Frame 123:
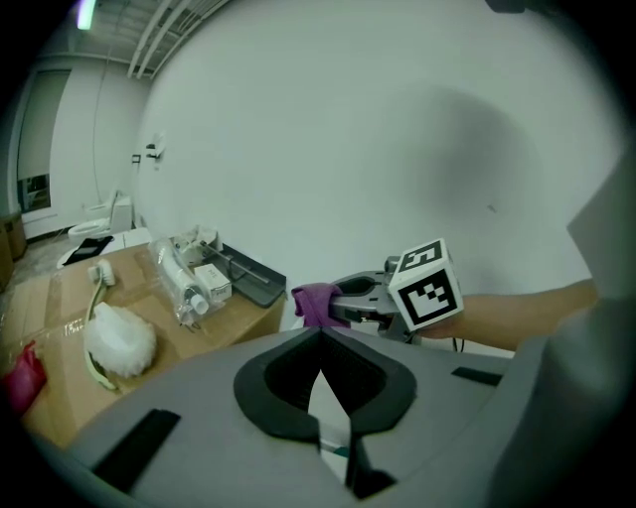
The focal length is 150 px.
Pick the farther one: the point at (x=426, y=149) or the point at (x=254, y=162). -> The point at (x=254, y=162) is the more distant one.
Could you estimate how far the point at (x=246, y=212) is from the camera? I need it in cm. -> About 44.5 centimetres from the camera.
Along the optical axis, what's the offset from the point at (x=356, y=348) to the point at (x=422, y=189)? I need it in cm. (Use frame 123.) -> Around 18.4 centimetres deeper.
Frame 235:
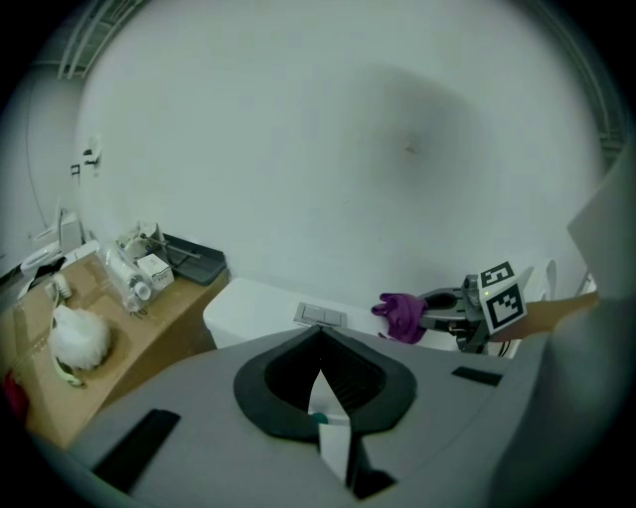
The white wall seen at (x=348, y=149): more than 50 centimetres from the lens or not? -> no
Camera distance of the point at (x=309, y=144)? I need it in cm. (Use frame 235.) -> Somewhere near 27.4 centimetres.
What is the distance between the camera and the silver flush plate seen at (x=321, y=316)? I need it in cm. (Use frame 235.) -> 25.0 centimetres from the camera.
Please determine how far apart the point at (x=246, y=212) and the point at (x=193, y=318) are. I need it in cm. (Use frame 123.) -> About 33.5 centimetres apart.
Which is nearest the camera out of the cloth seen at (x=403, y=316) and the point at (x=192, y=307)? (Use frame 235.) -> That would be the cloth seen at (x=403, y=316).
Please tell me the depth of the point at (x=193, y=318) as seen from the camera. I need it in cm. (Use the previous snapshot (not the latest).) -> Close to 25.7 centimetres.
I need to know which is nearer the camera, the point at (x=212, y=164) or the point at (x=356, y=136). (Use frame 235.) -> The point at (x=356, y=136) sits closer.
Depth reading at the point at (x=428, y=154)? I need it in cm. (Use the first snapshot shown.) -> The camera is 23.2 centimetres from the point at (x=428, y=154).
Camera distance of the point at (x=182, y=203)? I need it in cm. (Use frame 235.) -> Looks like 36.2 centimetres.
